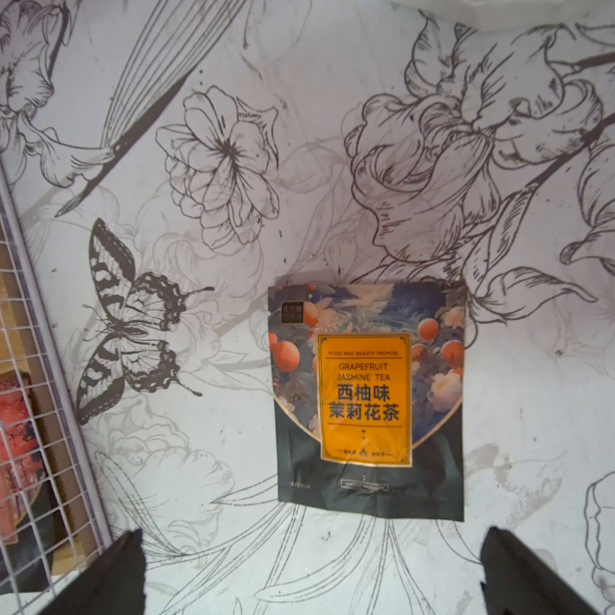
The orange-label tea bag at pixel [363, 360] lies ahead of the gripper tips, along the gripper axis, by 0.07m.
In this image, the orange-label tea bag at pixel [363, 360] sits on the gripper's right.
